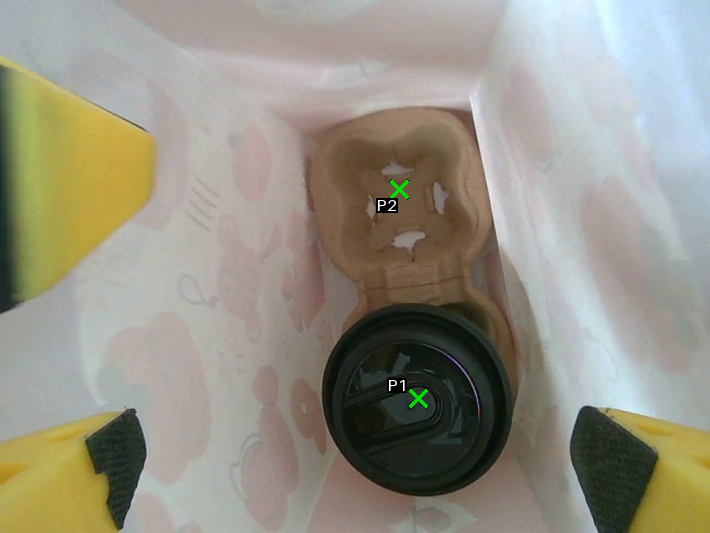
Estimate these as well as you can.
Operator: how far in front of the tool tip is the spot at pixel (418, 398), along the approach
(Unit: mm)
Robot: 80 mm along the approach axis.
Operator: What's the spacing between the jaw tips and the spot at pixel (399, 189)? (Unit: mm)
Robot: 224 mm away.
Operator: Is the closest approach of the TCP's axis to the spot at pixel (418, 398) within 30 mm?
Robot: No.
